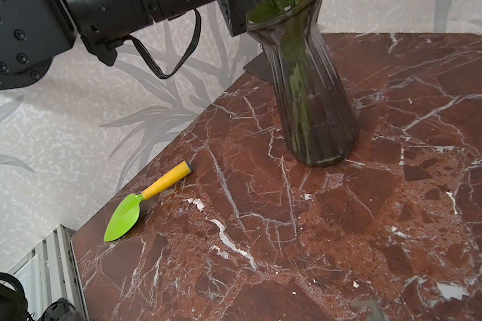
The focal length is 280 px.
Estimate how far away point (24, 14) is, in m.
0.175
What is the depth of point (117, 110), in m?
0.640
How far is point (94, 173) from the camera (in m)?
0.658
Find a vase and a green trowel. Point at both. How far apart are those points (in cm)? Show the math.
Vase: at (317, 115), depth ≈ 35.2 cm
Green trowel: at (127, 213), depth ≈ 52.8 cm
Gap across the image ≈ 33.2 cm
Depth gap = 52.8 - 35.2 = 17.6 cm
Straight-line distance = √(gap across the image² + depth gap²) = √(33.2² + 17.6²) = 37.6 cm
